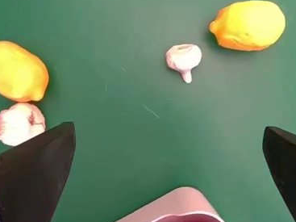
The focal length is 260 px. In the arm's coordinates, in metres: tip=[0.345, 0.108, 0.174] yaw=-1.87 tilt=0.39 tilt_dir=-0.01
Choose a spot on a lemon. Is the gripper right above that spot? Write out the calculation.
Lemon: at (252, 23)
Where the gripper would land: (176, 109)
Error right in the picture ≈ 0.070 m
Error up in the picture ≈ 0.081 m
Picture right, in the arm's axes = (cos(yaw), sin(yaw)) = (cos(-1.87), sin(-1.87)) = (-0.295, -0.956)
Picture up, in the arm's axes = (-sin(yaw), cos(yaw)) = (0.956, -0.295)
Move = error right × picture right + error up × picture up = 0.070 × (-0.295, -0.956) + 0.081 × (0.956, -0.295) = (0.057, -0.091) m
Target = tip + move = (0.345, 0.108) + (0.057, -0.091) = (0.402, 0.017) m
Distance to move = √(0.057² + (-0.091)²) = 0.107 m
Lined up (within 0.02 m)? 0.107 ≥ 0.02, so no
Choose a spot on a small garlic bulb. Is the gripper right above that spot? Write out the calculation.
Small garlic bulb: at (183, 60)
Where the gripper would land: (176, 109)
Error right in the picture ≈ 0.007 m
Error up in the picture ≈ 0.050 m
Picture right, in the arm's axes = (cos(yaw), sin(yaw)) = (cos(-1.87), sin(-1.87)) = (-0.295, -0.956)
Picture up, in the arm's axes = (-sin(yaw), cos(yaw)) = (0.956, -0.295)
Move = error right × picture right + error up × picture up = 0.007 × (-0.295, -0.956) + 0.050 × (0.956, -0.295) = (0.046, -0.021) m
Target = tip + move = (0.345, 0.108) + (0.046, -0.021) = (0.391, 0.087) m
Distance to move = √(0.046² + (-0.021)²) = 0.051 m
Lined up (within 0.02 m)? 0.051 ≥ 0.02, so no
